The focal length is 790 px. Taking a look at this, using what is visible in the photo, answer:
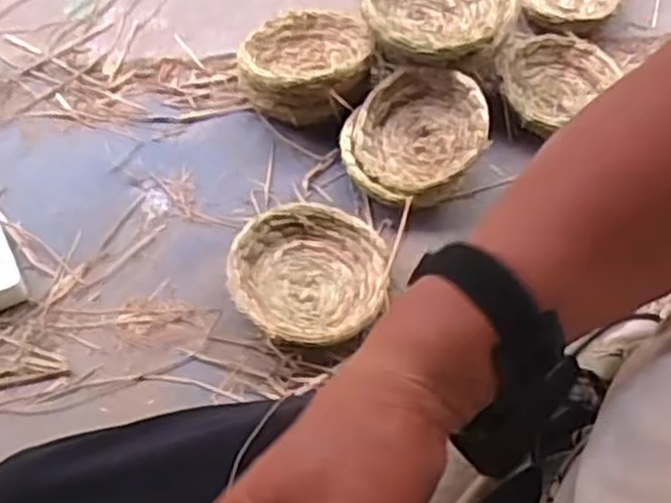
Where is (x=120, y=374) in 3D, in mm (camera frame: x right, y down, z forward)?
(-256, 148, 941)

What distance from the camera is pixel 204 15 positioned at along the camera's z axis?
1316 mm

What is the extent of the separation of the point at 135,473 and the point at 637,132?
0.311 metres

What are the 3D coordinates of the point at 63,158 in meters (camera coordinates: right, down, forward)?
(-0.377, -0.127, 1.114)

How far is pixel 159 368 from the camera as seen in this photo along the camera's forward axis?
935 mm

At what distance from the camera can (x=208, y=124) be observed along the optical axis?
3.796 ft

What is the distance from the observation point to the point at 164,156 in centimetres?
112.7

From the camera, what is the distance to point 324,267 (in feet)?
3.303

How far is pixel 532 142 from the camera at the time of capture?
1.147m

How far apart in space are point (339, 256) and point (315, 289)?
0.054 m

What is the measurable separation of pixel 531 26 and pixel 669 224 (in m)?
1.000

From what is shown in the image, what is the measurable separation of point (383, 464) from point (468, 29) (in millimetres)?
896

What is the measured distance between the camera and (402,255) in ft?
3.430

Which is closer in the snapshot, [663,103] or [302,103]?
[663,103]

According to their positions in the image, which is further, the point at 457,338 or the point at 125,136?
the point at 125,136

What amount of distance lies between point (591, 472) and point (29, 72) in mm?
1100

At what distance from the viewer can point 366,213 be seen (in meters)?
1.080

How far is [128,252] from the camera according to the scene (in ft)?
3.391

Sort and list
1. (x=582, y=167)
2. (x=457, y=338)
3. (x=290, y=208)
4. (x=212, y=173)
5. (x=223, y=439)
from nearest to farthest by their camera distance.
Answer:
(x=457, y=338) < (x=582, y=167) < (x=223, y=439) < (x=290, y=208) < (x=212, y=173)

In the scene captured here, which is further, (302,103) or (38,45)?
(38,45)

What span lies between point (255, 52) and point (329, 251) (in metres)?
0.339

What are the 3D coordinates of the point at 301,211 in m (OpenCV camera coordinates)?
(-0.043, -0.049, 1.009)

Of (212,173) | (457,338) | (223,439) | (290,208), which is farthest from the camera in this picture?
(212,173)
